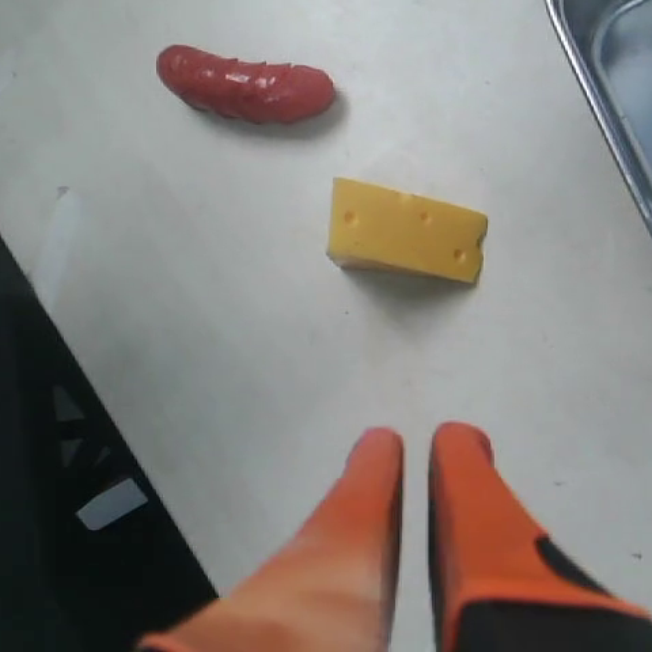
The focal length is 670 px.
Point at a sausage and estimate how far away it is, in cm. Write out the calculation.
Pixel: (227, 87)
Endpoints: (157, 73), (331, 102)
Size in the image = sqrt((331 - 157)**2 + (102 - 73)**2) = 176 px
True size ~ 9.4 cm
Distance = focal length * true size / size in the image = 670 * 9.4 / 176 = 35.8 cm
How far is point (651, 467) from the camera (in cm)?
27.3
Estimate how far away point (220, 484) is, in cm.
33.4
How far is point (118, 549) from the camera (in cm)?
50.2
